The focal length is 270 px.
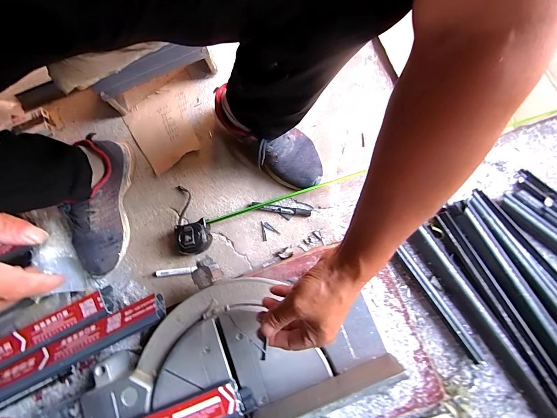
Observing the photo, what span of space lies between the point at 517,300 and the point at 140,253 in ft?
2.405

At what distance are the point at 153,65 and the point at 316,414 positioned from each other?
0.677 metres

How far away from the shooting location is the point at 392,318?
0.489 meters

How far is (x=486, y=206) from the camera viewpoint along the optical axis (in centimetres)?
51.4

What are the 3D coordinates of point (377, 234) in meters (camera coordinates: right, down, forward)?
(0.094, 0.025, 0.253)

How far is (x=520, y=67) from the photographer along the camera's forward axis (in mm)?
157

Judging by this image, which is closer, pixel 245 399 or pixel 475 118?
pixel 475 118

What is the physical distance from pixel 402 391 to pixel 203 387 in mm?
340

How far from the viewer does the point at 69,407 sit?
0.441m

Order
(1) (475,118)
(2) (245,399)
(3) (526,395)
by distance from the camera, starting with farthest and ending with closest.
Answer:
(3) (526,395), (2) (245,399), (1) (475,118)

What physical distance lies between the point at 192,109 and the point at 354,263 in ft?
1.781

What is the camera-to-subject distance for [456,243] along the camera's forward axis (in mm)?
517

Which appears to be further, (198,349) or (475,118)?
(198,349)

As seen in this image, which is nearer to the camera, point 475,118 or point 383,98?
point 475,118

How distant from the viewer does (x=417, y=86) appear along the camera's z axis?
0.203 meters

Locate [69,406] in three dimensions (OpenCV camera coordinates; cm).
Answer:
(-34.7, 32.8, 44.1)

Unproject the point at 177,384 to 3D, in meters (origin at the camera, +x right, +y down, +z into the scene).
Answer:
(-0.158, 0.275, 0.415)

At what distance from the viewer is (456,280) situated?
49.9 cm

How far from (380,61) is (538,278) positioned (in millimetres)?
545

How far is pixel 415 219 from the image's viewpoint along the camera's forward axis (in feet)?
0.768

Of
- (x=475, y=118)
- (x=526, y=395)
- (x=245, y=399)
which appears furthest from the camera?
(x=526, y=395)

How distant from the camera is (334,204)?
0.565 m

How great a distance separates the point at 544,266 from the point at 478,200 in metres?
0.165
